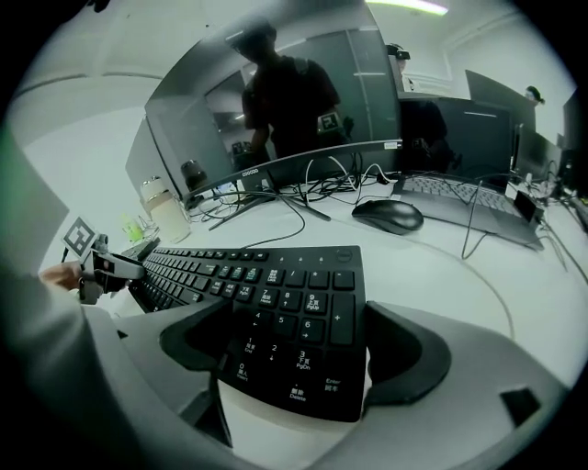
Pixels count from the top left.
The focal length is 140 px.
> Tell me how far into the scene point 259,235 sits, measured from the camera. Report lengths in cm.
26.8 centimetres
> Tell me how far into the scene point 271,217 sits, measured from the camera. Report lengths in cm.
32.1 centimetres
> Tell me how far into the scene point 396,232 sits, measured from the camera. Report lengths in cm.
17.0 centimetres
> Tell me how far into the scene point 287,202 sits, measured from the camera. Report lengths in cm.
35.9 centimetres
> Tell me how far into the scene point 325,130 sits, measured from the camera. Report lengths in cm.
20.9 centimetres
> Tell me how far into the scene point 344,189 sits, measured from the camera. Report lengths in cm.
33.8 centimetres
